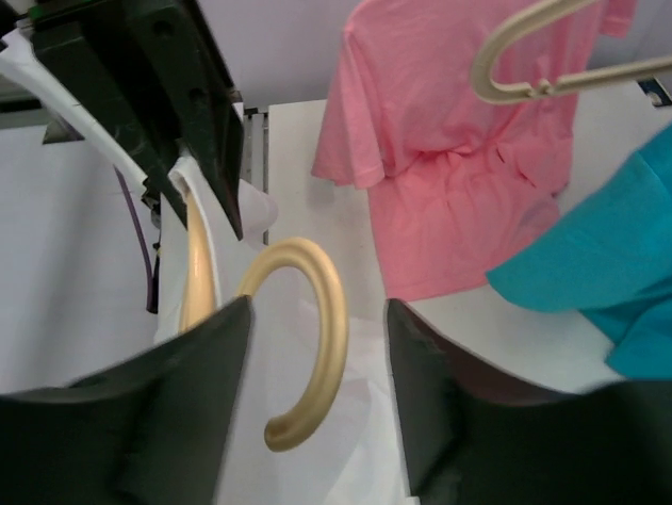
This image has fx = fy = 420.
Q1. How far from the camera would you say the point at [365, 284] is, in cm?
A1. roughly 56.5 cm

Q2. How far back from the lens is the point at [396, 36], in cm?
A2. roughly 42.9 cm

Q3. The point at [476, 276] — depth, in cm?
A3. roughly 55.5 cm

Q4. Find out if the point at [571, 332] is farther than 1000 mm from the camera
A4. no

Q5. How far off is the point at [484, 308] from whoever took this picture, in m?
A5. roughly 0.536 m

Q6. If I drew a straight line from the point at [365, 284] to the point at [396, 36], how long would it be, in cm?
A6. roughly 29.9 cm

